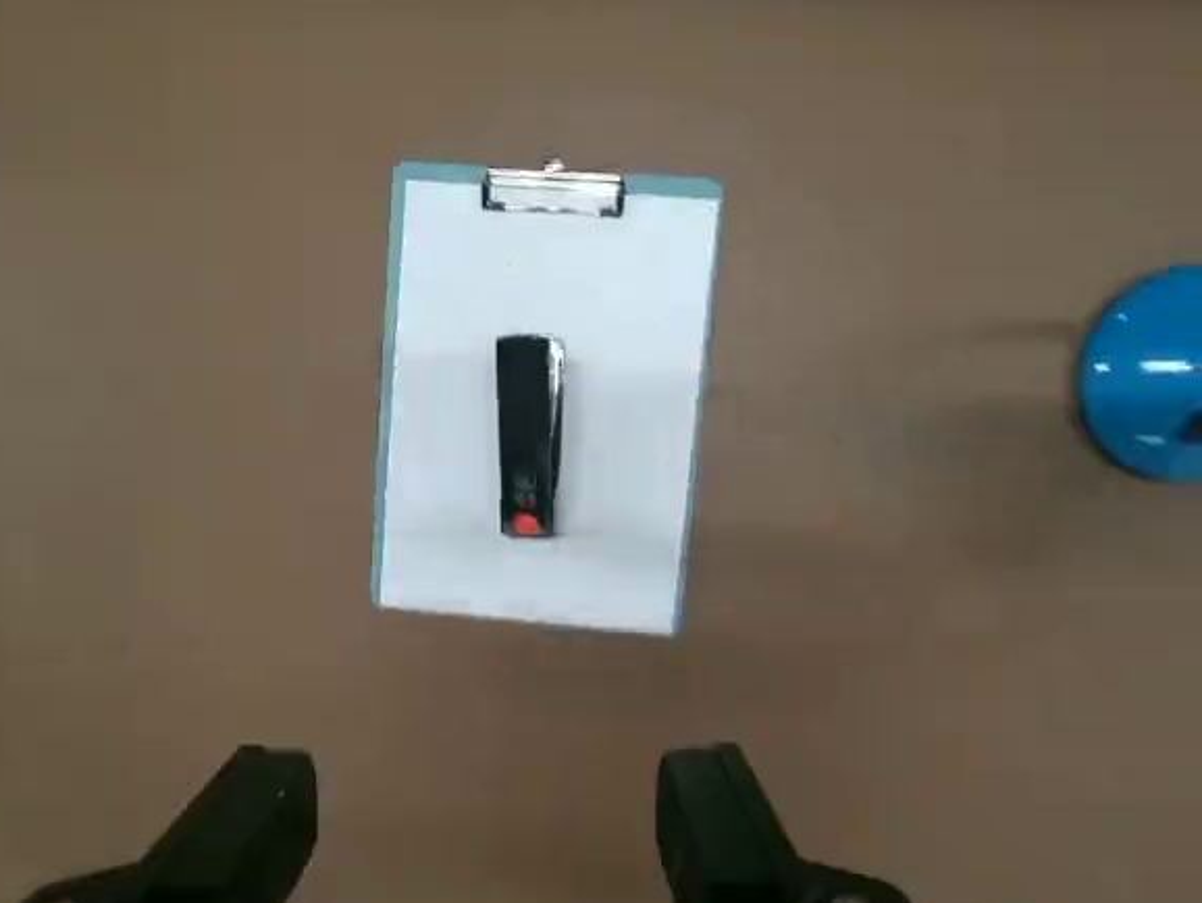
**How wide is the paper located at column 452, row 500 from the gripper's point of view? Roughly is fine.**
0.22 metres

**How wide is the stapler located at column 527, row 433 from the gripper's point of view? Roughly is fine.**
0.04 metres

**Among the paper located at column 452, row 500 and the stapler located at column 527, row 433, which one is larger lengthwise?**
the paper

